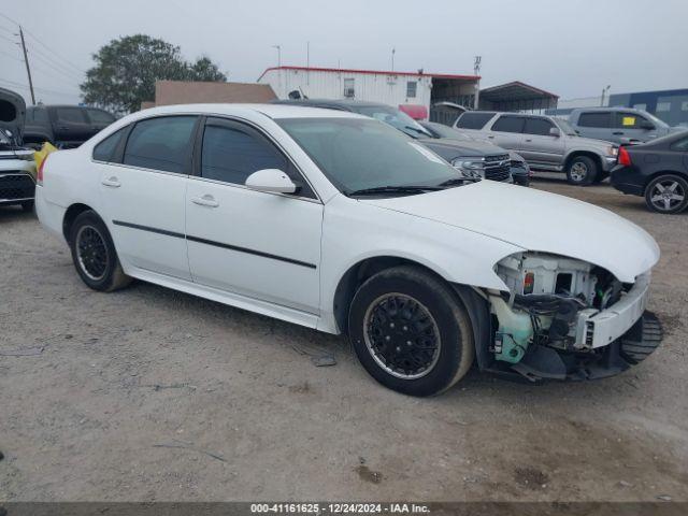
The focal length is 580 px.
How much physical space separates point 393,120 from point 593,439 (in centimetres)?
694

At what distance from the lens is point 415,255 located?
3186mm

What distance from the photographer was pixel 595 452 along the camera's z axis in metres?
2.94

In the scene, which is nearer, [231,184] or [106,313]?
[231,184]

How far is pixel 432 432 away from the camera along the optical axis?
308 centimetres

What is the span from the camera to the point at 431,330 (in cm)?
325

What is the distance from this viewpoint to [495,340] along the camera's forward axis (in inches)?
123

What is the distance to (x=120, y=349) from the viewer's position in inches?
160

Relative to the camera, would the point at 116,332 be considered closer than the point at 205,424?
No

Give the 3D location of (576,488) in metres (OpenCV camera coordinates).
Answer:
(1.07, 1.06, 2.65)

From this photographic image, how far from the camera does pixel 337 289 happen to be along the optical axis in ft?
11.6

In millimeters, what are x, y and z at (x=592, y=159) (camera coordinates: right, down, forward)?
(5818, -2299, 13547)

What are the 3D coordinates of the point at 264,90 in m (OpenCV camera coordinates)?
(-4.65, -9.83, 34.09)

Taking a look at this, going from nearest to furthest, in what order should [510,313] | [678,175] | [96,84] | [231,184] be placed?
[510,313], [231,184], [678,175], [96,84]

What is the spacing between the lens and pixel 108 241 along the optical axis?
490 cm

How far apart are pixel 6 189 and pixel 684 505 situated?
8.89 meters

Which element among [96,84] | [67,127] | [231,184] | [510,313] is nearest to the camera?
[510,313]

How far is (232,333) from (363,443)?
66.8 inches

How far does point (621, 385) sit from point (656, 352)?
0.66 meters

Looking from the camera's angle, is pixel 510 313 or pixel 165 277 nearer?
pixel 510 313

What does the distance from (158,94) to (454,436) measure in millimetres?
35500

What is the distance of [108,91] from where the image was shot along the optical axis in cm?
5797

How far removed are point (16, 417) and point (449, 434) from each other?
237 centimetres
